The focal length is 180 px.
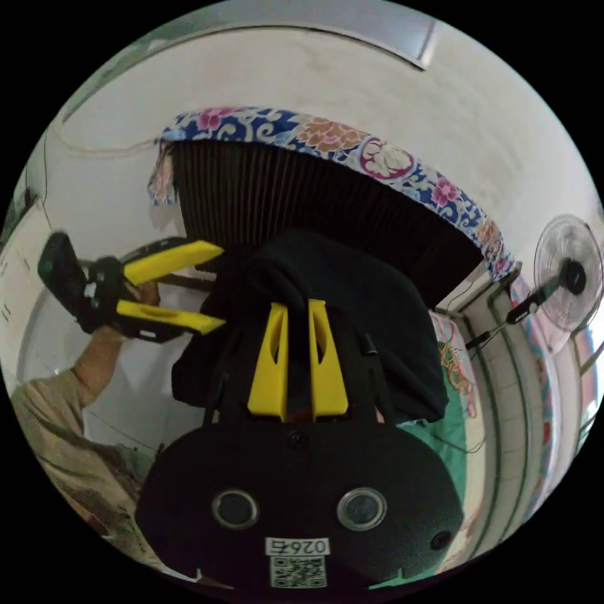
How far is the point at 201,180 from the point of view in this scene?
0.57m

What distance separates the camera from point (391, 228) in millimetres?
703

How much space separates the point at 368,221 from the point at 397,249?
0.22 meters

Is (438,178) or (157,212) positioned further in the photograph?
(157,212)

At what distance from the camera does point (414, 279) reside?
2.895 feet

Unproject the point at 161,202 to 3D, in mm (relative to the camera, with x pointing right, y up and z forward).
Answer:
(-733, 538, 639)

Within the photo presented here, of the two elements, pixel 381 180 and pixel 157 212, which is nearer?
pixel 381 180

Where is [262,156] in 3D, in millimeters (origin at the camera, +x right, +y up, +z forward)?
(-152, 565, 513)

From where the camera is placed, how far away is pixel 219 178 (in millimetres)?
573

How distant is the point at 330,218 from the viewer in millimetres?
706

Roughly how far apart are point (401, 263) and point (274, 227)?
2.208ft

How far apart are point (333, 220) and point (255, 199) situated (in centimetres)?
34.7

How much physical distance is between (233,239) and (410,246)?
2.918 ft

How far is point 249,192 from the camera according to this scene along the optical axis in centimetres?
63.2

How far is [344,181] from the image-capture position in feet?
1.90

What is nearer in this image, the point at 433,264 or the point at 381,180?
the point at 381,180

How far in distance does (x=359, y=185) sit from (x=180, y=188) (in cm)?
78.8

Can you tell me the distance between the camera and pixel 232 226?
758 mm

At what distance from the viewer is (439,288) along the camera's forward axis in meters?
0.92

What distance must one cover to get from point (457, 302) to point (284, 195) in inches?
57.56

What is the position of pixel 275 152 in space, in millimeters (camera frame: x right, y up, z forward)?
(-101, 568, 502)
